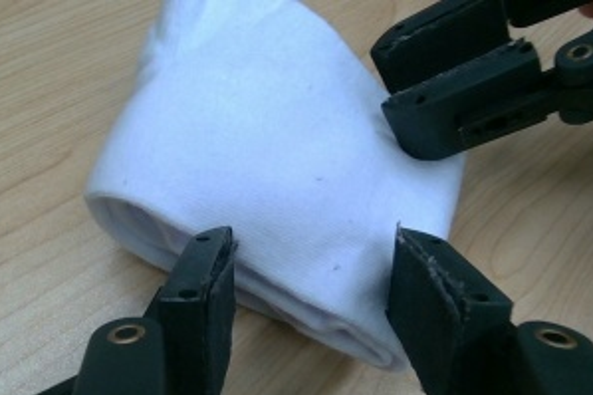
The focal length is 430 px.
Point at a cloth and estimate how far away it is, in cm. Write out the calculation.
Location: (252, 147)
Edge pixels: (136, 91), (445, 235)
Apparent size = √((445 - 136)² + (235 - 91)²) = 341 px
Actual size ≈ 8.8 cm
Distance = focal length × actual size / apparent size = 430 × 8.8 / 341 = 11.1 cm
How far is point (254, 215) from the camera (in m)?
0.10
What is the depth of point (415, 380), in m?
0.12
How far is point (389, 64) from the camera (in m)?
0.14
